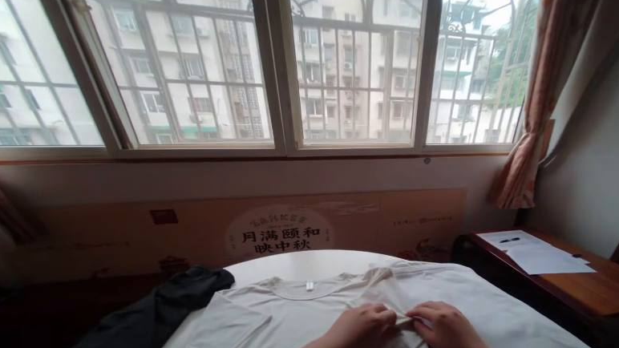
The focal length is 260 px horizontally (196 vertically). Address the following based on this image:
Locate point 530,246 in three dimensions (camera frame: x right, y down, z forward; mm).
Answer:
(1123, 479, 1061)

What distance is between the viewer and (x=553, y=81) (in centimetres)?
122.2

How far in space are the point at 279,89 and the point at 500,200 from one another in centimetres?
148.5

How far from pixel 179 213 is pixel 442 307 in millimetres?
1399

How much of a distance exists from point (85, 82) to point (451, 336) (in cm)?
164.2

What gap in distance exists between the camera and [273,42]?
49.77 inches

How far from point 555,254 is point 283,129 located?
5.027ft

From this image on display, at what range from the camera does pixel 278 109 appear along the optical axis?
1.344m

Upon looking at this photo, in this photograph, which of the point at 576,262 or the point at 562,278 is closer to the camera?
the point at 562,278

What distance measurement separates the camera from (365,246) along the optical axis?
1551 millimetres

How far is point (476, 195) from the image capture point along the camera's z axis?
1.512 meters

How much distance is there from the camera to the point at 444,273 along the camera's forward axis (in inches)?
20.59

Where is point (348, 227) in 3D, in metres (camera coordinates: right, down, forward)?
(0.230, 0.431, 1.489)

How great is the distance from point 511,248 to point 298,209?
1.150m

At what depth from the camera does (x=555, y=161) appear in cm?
124.7

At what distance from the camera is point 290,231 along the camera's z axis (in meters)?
1.512

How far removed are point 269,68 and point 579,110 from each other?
1.576m

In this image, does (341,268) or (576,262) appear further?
(576,262)

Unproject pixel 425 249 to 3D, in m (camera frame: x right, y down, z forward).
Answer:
(0.794, 0.684, 1.578)

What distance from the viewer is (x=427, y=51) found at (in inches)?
51.98
